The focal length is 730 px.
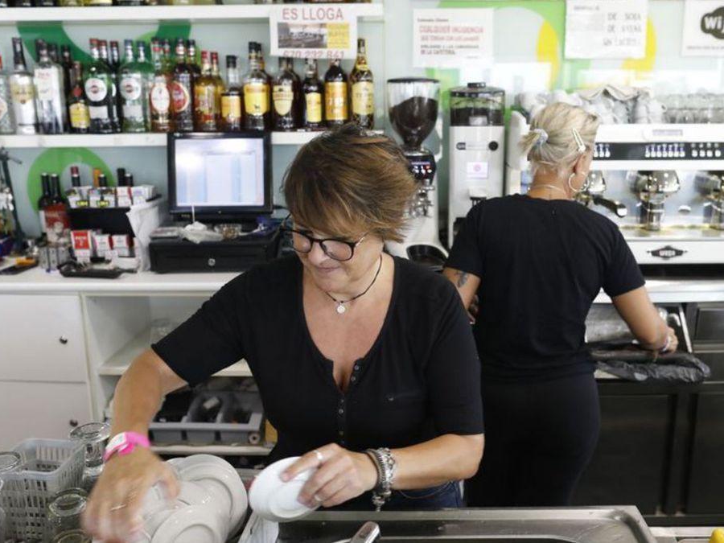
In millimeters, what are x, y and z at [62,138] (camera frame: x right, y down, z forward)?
(-1200, -533, 3010)

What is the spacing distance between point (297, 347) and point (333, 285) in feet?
0.52

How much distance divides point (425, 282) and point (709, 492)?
193 centimetres

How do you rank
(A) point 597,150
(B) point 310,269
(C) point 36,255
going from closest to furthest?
1. (B) point 310,269
2. (A) point 597,150
3. (C) point 36,255

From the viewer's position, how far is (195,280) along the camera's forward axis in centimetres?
277

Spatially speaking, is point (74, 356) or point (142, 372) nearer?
point (142, 372)

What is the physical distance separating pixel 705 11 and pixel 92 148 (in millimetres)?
2724

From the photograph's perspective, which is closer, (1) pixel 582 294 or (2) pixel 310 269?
(2) pixel 310 269

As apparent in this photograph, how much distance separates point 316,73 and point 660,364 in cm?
175

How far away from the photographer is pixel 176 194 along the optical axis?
3.10 meters

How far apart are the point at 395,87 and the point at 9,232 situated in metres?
1.82

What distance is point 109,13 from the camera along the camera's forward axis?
2890mm

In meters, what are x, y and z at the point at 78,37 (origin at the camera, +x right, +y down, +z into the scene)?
(-1.22, -1.01, 3.24)

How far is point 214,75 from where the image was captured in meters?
3.07

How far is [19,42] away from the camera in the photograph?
310cm

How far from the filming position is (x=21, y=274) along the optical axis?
2923mm

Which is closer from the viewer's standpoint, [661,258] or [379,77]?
[661,258]

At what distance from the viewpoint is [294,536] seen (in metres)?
1.19

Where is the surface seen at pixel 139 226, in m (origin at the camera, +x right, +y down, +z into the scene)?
(-0.86, -0.17, 2.89)

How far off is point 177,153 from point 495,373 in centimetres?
169

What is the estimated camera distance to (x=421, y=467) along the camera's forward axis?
1.32 metres

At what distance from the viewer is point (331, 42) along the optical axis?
2.90 meters

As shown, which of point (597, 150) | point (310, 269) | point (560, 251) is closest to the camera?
point (310, 269)
